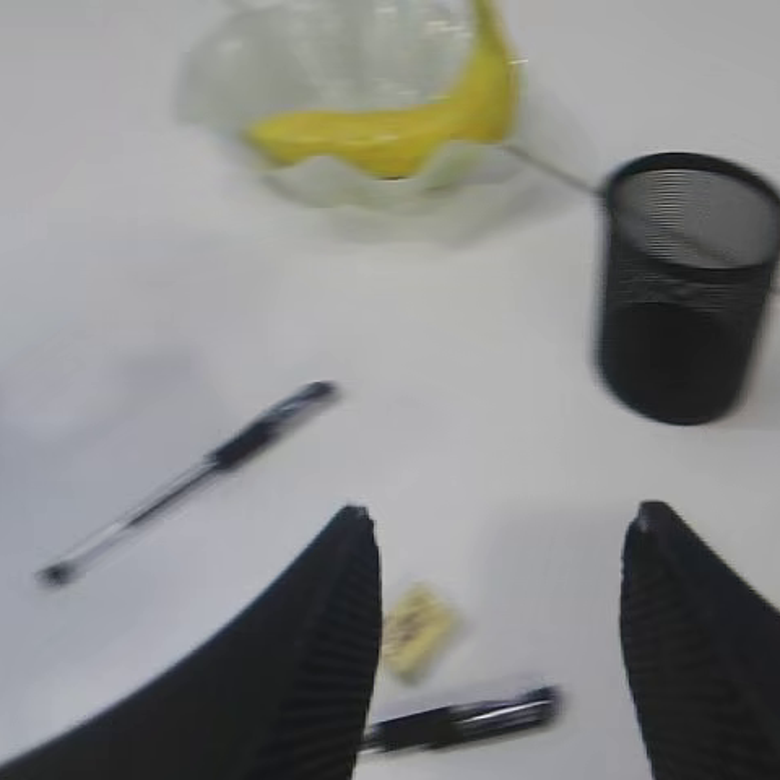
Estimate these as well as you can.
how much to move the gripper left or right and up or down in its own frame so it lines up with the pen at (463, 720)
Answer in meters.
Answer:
0.011 m to the left, then 0.167 m down
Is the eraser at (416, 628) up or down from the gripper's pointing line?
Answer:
down
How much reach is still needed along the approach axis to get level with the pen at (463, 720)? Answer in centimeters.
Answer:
11.2 cm
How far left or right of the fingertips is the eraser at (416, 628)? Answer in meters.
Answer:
0.029 m to the left
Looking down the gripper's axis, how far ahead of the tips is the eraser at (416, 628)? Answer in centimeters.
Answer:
14.0 cm
